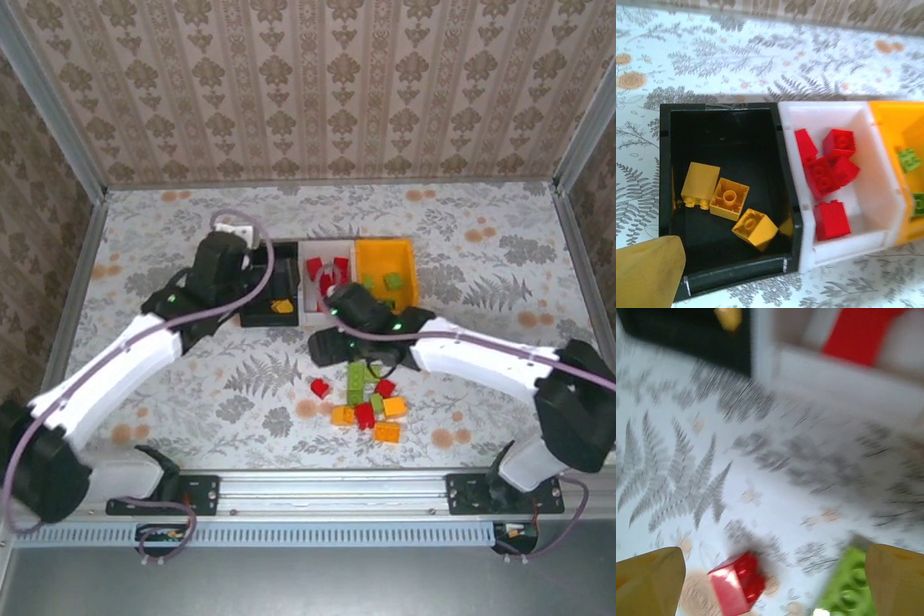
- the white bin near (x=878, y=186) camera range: 302 mm.
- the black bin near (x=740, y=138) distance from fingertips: 249 mm.
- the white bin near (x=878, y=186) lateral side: Right.
